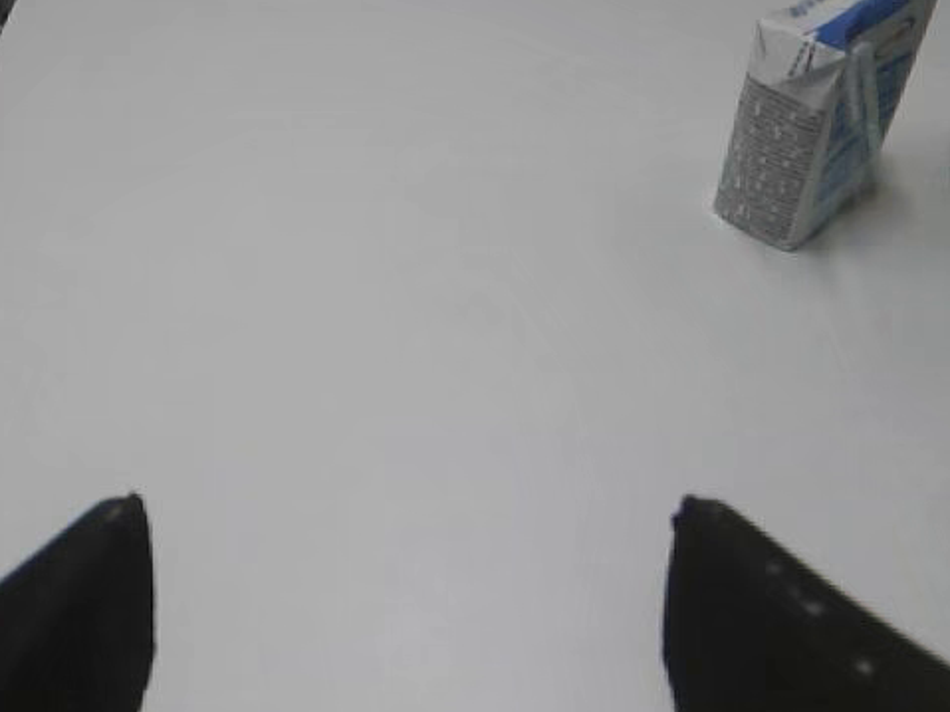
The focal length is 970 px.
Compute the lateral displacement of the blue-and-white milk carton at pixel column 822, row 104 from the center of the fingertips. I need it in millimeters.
Something like 153 mm right.
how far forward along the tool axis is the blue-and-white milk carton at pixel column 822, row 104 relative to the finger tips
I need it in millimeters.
It's 260 mm.
